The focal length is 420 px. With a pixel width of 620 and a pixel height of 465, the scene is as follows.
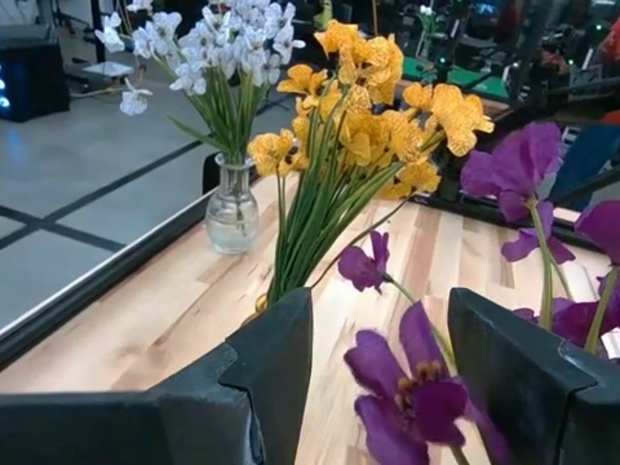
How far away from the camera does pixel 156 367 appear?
16.26 inches

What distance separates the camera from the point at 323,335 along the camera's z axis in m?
0.48

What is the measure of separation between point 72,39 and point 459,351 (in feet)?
18.41

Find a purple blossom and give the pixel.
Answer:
[417,394]

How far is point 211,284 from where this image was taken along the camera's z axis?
1.740ft

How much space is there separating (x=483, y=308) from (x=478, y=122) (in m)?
0.15

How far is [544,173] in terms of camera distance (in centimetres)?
11.0

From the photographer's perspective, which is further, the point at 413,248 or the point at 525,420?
the point at 413,248

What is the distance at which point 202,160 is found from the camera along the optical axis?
9.623 feet

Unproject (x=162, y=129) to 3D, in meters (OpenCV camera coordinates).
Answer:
(-1.132, -0.792, 3.321)

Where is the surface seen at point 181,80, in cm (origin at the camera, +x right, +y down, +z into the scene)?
(-12.9, -15.3, 43.4)

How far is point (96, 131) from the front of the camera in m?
3.12

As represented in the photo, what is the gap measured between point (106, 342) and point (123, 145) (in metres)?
2.86

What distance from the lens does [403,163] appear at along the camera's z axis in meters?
0.23

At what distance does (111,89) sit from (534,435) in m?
4.36

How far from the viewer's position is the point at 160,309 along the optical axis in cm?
48.3

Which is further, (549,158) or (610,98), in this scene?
(610,98)

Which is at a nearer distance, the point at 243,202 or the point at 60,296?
the point at 60,296
